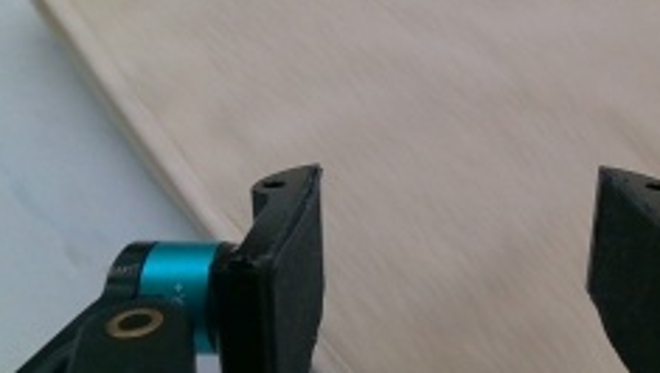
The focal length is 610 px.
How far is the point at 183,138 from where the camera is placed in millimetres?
202

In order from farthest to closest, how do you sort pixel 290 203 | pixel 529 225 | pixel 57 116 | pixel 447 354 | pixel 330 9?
pixel 330 9, pixel 57 116, pixel 529 225, pixel 447 354, pixel 290 203

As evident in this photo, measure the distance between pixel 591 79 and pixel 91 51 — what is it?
0.587 ft

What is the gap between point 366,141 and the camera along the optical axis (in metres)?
0.20

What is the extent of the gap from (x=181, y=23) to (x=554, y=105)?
5.48 inches

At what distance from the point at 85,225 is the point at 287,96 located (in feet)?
0.24

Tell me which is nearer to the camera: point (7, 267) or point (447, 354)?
point (447, 354)

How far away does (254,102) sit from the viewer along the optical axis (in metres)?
0.21

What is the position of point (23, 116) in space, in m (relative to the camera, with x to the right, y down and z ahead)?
(-0.099, -0.023, 0.210)

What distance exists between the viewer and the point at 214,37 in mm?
229

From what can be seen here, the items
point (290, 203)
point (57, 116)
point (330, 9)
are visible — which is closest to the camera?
point (290, 203)

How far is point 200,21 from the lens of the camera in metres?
0.23

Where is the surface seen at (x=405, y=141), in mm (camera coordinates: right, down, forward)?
(25, -15, 198)

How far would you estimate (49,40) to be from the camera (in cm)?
23.0

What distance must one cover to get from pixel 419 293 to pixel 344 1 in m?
0.12

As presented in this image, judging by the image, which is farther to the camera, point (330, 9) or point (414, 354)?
point (330, 9)

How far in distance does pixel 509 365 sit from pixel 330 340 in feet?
0.16

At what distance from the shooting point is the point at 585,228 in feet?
0.58

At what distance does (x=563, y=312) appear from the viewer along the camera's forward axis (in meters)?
0.16

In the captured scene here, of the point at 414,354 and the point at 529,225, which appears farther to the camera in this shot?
the point at 529,225

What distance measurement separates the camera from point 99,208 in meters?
0.19

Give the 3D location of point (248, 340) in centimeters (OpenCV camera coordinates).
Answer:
(-1.0, 1.9, 7.5)

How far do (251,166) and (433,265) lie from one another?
65mm
